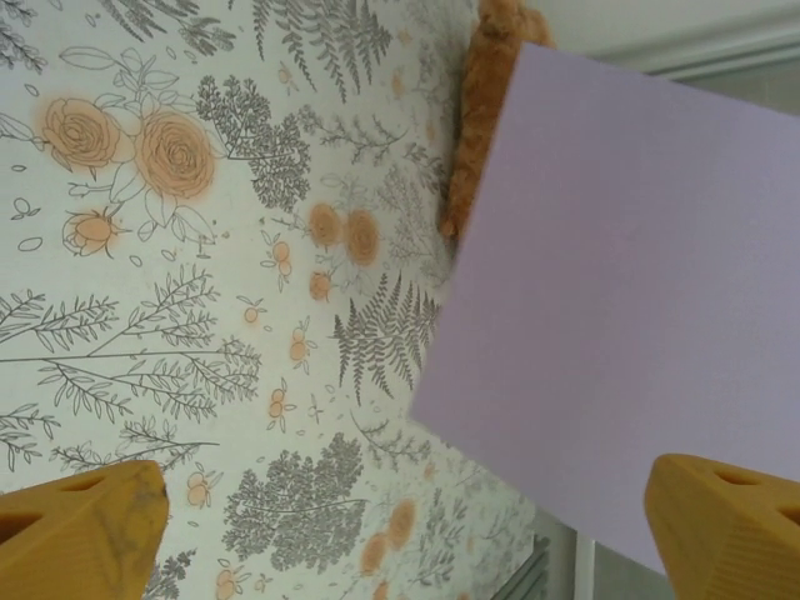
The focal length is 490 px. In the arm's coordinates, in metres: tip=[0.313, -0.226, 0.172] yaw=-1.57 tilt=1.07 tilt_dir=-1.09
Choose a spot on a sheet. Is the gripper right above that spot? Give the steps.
Sheet: pixel (636, 301)
Going straight down, the gripper lands at: (33, 396)
Gap right in the picture ≈ 0.157 m
Gap up in the picture ≈ 0.030 m
Picture right, in the arm's axes = (cos(yaw), sin(yaw)) = (cos(-1.57), sin(-1.57)) = (0.001, -1.000)
Picture up, in the arm's axes = (-sin(yaw), cos(yaw)) = (1.000, 0.001)
Move = gap right × picture right + gap up × picture up = 0.157 × (0.001, -1.000) + 0.030 × (1.000, 0.001) = (0.030, -0.157) m
Target = tip + move = (0.313, -0.226) + (0.030, -0.157) = (0.343, -0.383) m
Distance to move = √(0.030² + (-0.157)²) = 0.160 m
Lined up (within 0.02 m)? 0.160 ≥ 0.02, so no
